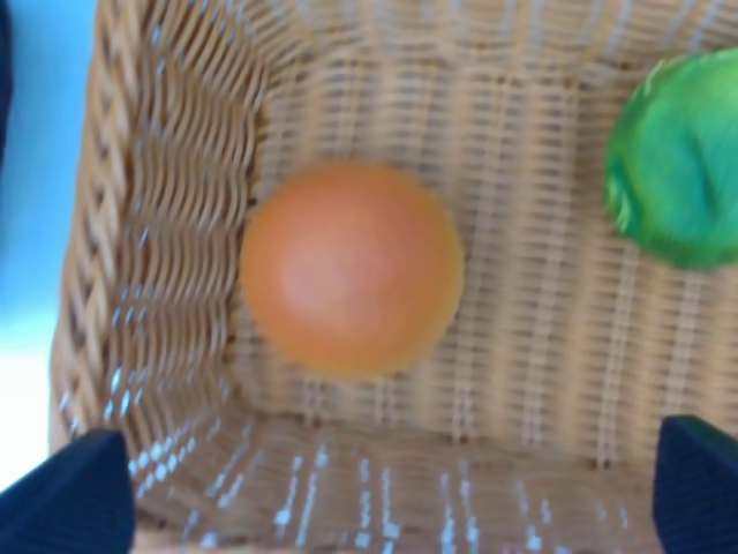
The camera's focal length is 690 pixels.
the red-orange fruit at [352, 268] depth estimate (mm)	183
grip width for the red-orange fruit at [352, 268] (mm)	62
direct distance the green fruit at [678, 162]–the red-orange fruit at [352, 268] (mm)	91
